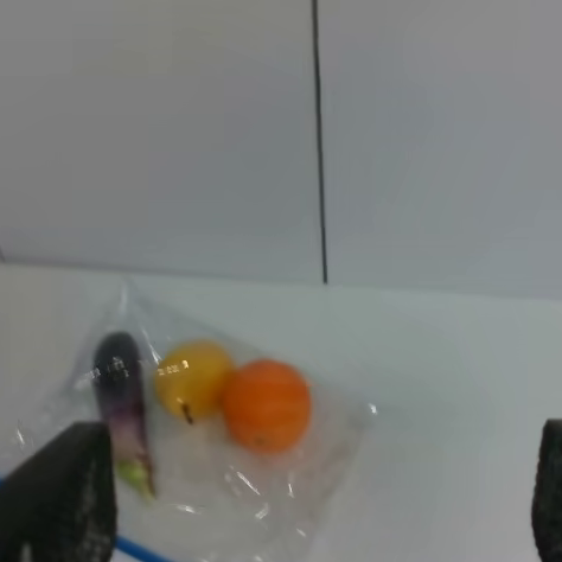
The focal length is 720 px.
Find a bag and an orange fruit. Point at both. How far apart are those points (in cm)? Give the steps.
Bag: at (235, 445), depth ≈ 63.6 cm
Orange fruit: at (267, 394), depth ≈ 59.2 cm
Difference in the image plane ≈ 6.0 cm
Depth difference = 63.6 - 59.2 = 4.4 cm
Straight-line distance = √(difference in the image plane² + depth difference²) = √(6.0² + 4.4²) = 7.4 cm
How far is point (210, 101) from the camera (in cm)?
66.1
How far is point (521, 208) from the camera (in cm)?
69.2
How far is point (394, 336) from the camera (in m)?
0.735
